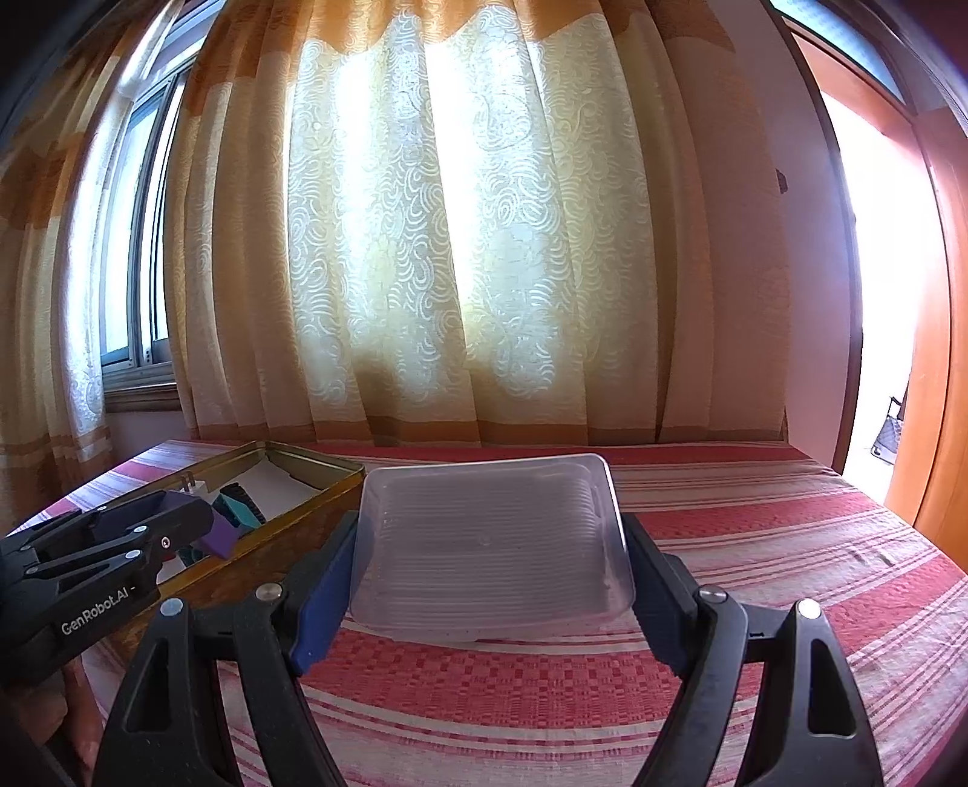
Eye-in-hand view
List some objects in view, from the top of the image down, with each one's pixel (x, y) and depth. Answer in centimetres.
beige patterned curtain: [386, 221], 43.6 cm
teal object: [242, 515], 21.5 cm
purple block: [220, 541], 15.2 cm
gold box: [266, 554], 22.3 cm

